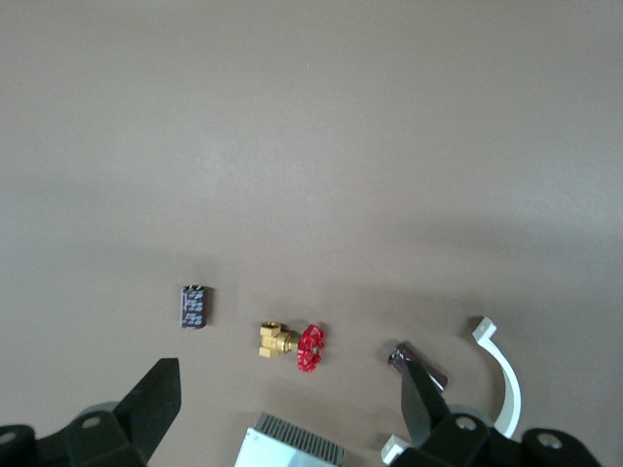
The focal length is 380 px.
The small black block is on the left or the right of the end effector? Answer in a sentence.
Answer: The side of the gripper that the small black block is on is the left.
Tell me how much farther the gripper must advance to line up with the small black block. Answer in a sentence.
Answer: Moving straight along its axis, the tool tip reaches the level of the small black block after 26.7 cm.
